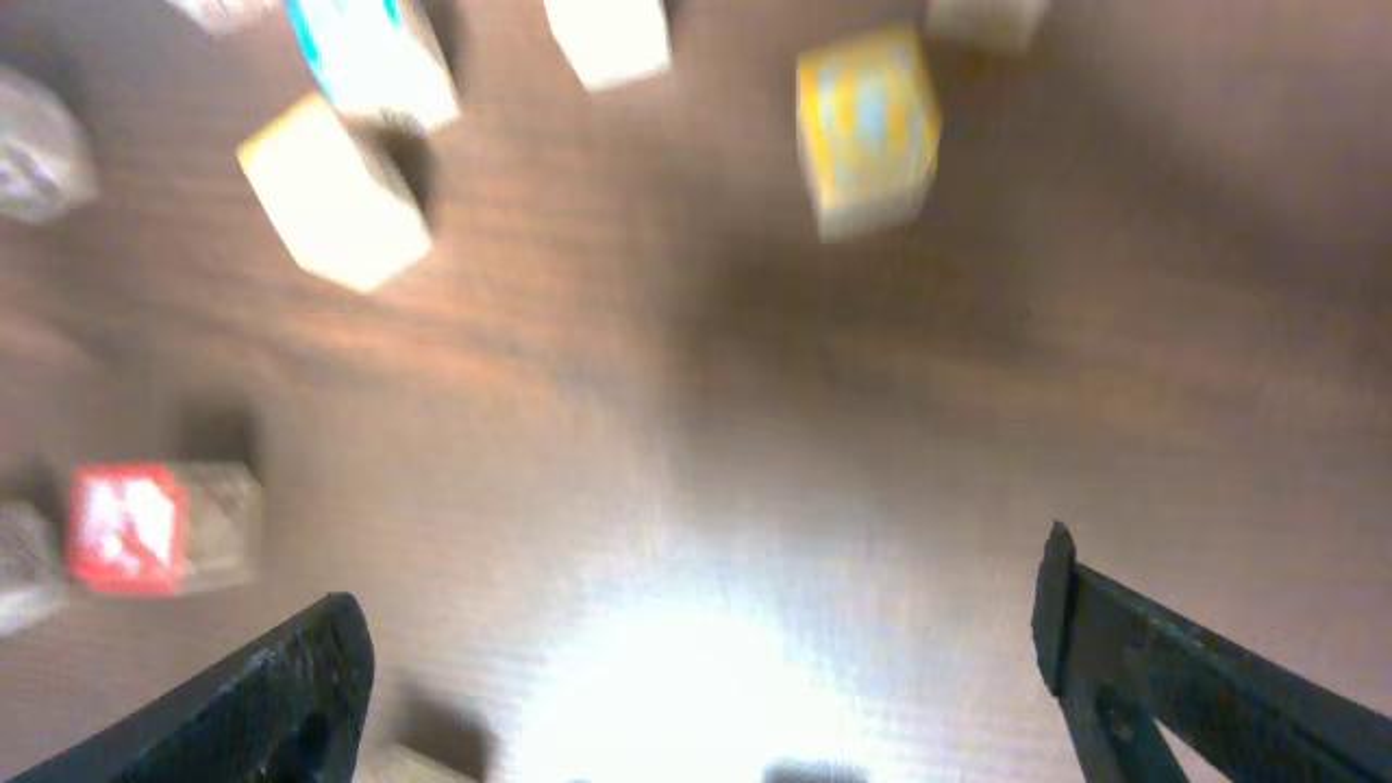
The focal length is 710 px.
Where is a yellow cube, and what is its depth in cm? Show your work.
Position in the image: (331, 188)
Edges: (279, 232), (390, 160)
Size in the image = sqrt((390 - 279)**2 + (232 - 160)**2) = 132 px
Actual size ~ 3.7 cm
Depth = focal length * actual size / size in the image = 710 * 3.7 / 132 = 19.9 cm
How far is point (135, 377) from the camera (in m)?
0.229
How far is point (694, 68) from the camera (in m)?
0.210
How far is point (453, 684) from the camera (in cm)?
20.1
